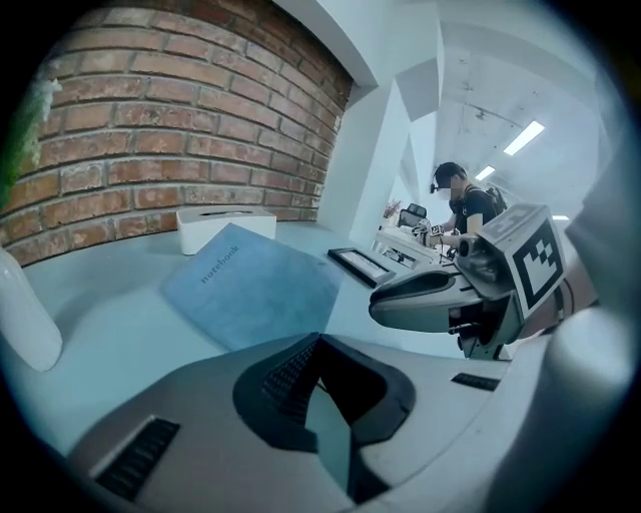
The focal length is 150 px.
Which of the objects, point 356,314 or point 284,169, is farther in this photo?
point 284,169

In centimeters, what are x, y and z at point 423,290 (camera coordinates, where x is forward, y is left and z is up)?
(16.5, -12.7, -4.2)

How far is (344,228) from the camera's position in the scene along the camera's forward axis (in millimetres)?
647

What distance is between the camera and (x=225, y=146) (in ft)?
0.967

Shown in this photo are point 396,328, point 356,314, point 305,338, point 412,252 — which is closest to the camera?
point 305,338

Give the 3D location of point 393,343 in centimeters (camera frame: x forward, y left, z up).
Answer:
(18.7, -10.3, -12.4)

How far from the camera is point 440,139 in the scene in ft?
8.353

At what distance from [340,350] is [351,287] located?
8.39 inches

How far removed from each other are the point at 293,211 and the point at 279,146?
0.248 metres

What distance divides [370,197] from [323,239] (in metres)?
0.328

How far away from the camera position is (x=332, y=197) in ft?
2.114

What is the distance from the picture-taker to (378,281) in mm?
314

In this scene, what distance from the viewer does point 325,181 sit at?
0.646 m

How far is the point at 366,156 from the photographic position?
52.1cm

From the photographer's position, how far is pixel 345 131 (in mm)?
537

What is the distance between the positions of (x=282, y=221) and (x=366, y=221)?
404 mm

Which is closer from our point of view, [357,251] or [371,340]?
[371,340]
